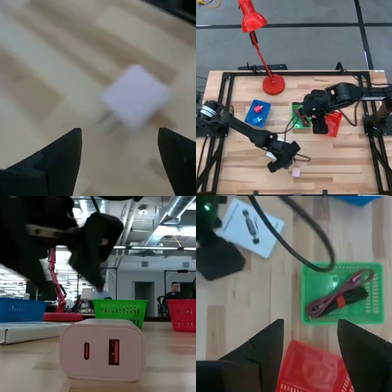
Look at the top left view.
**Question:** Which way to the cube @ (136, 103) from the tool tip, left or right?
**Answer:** Right.

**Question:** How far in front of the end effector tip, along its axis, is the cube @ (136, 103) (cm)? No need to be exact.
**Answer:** About 4 cm.

